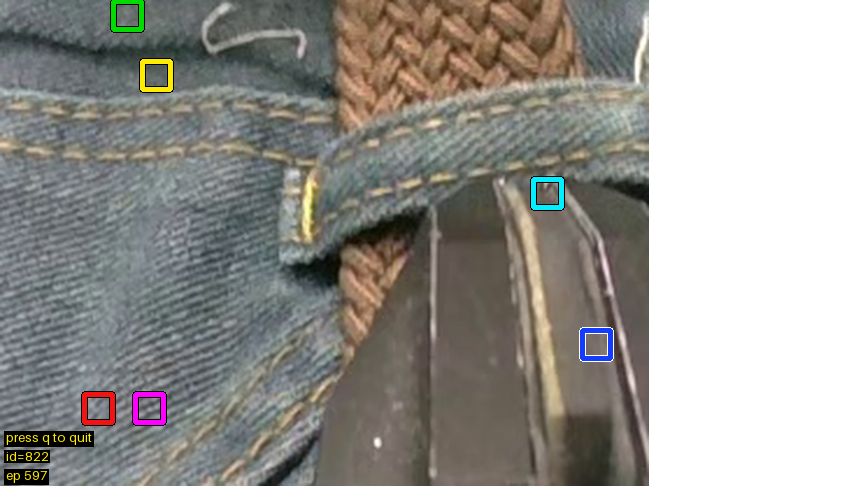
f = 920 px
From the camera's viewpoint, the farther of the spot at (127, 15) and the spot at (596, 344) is the spot at (127, 15).
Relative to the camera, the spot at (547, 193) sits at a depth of 3.2 inches.
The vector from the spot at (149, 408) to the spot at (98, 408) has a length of 0.2 inches.
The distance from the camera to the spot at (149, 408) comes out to 3.7 inches.
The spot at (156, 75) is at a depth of 4.4 inches.
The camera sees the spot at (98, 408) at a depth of 3.7 inches.
